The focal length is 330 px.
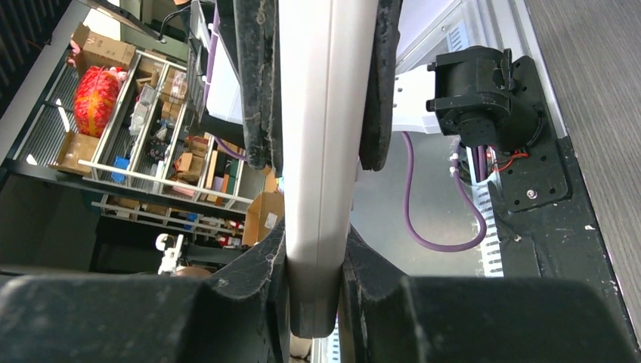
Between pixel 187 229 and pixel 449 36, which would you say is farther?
pixel 187 229

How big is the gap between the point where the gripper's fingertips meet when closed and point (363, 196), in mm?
554

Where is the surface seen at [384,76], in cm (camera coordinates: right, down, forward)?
(1.4, -2.4, 7.5)

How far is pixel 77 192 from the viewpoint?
3659mm

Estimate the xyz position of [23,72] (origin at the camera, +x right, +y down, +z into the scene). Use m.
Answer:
(-3.052, -1.120, 3.311)

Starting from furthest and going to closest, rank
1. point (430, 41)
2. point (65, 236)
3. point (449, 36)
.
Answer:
point (65, 236)
point (430, 41)
point (449, 36)

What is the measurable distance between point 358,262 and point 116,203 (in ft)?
13.970

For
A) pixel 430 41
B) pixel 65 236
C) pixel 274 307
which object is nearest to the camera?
pixel 274 307

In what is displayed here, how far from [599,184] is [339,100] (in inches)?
14.53

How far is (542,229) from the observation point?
35.3cm

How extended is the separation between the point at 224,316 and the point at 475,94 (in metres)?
0.328

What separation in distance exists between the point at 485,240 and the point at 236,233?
11.640 feet

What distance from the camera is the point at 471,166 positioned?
0.463 meters

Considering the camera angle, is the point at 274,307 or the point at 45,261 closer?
the point at 274,307

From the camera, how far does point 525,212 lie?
37.3 centimetres

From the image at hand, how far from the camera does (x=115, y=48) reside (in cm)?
350.8

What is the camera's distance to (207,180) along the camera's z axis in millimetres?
3398

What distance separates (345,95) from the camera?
6.5 cm

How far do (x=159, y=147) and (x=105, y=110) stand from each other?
2.064 ft

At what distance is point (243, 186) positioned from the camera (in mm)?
3580

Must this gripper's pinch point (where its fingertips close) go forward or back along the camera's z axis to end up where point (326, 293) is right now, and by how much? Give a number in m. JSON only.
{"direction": "back", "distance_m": 0.054}

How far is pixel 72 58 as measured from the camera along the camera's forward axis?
11.213 feet

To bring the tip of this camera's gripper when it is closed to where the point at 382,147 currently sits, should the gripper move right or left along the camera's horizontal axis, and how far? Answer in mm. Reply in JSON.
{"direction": "right", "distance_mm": 19}

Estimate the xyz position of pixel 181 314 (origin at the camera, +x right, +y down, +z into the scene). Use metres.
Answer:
(-0.014, 0.013, 0.032)

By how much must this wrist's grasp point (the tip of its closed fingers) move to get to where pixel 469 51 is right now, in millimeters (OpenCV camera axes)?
(152, -149, 180)

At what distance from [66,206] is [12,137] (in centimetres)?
85.9

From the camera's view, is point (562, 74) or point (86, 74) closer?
point (562, 74)
